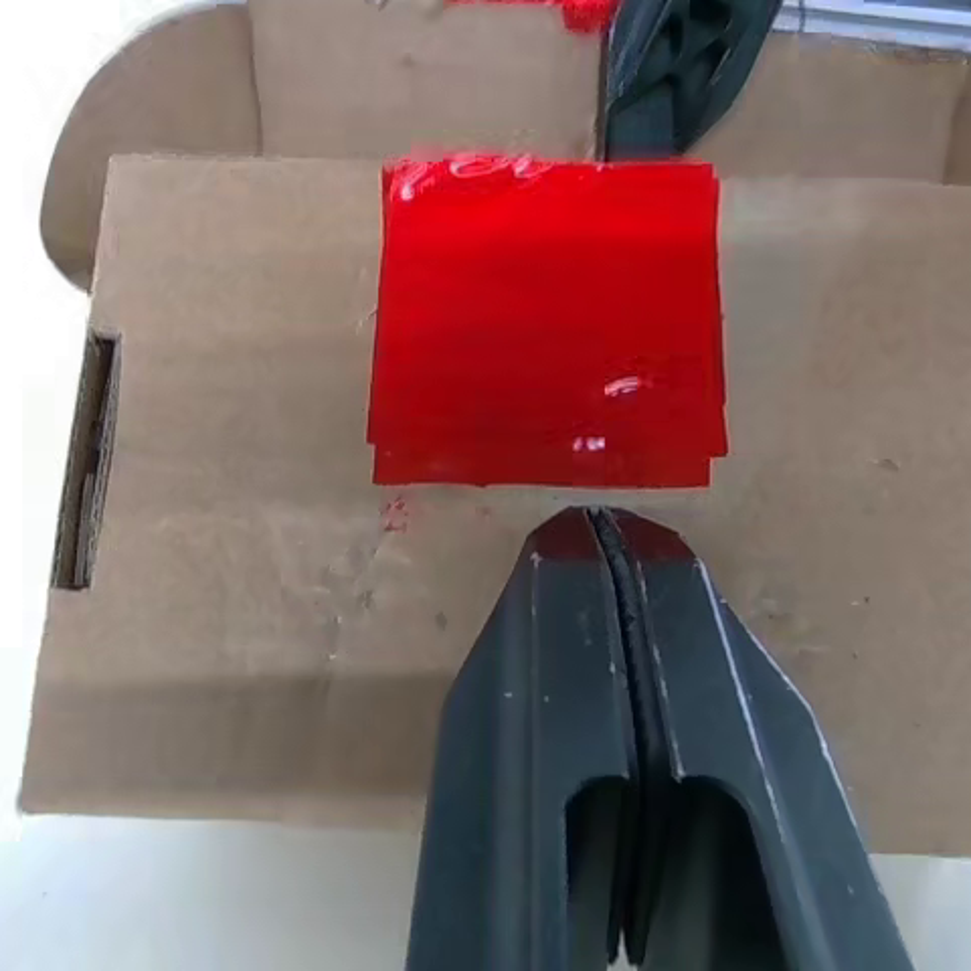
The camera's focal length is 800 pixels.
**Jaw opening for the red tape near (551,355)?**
4.5 cm

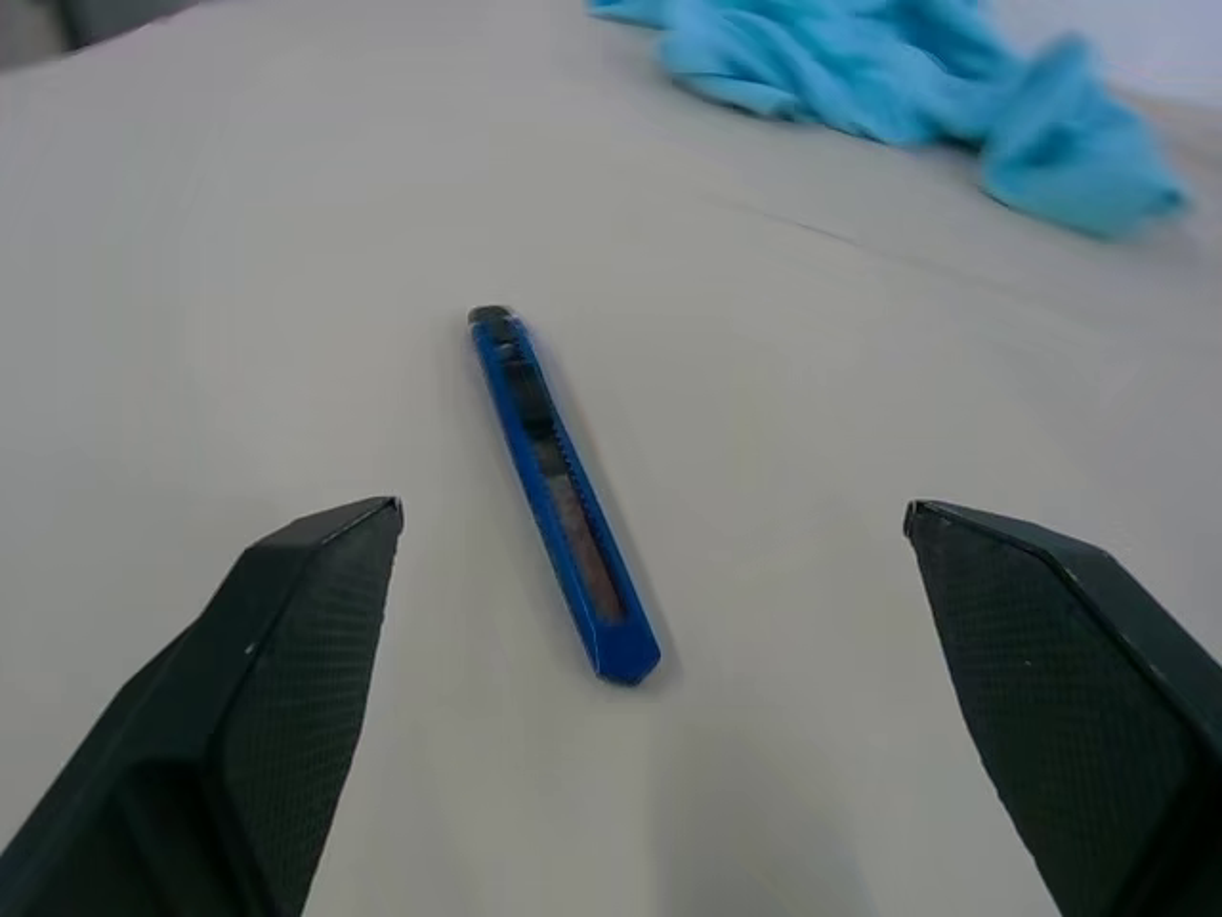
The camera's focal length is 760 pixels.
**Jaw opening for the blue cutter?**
1.5 cm

